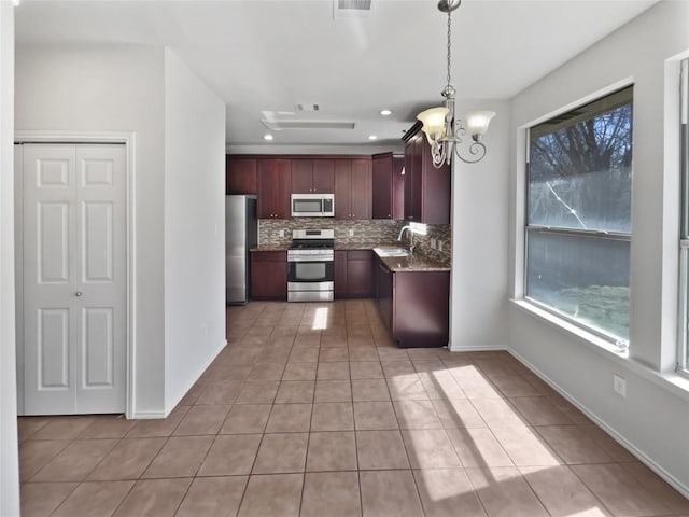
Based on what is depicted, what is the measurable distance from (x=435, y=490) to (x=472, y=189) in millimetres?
2919

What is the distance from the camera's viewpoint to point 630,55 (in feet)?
7.80

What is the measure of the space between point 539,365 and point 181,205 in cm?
333

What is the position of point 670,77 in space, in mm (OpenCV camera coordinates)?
(1740, -969, 2123)

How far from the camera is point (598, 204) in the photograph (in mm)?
2809

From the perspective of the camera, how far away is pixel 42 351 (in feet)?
9.14

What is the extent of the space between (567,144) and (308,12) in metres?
2.25

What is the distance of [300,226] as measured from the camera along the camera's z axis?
7.12 meters

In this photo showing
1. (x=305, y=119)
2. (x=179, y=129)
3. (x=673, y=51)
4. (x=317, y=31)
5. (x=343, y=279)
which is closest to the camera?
(x=673, y=51)

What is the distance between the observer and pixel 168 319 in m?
2.88

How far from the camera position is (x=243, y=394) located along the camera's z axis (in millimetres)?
3174

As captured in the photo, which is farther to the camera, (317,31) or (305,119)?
(305,119)

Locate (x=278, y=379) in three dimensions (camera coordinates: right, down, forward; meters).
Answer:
(-0.58, 1.06, 3.48)

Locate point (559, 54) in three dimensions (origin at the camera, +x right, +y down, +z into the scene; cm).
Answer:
(154, -147, 286)

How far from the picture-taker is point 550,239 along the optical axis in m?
3.46

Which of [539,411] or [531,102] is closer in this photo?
[539,411]

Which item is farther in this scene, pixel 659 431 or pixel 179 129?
pixel 179 129

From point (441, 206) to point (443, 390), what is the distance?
1.97 m

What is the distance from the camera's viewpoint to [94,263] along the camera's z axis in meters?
2.79

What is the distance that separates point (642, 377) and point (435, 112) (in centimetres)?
193

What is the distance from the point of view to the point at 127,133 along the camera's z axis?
2.75 m

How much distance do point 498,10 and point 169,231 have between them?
254cm

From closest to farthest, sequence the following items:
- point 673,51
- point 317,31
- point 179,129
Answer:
point 673,51 → point 317,31 → point 179,129
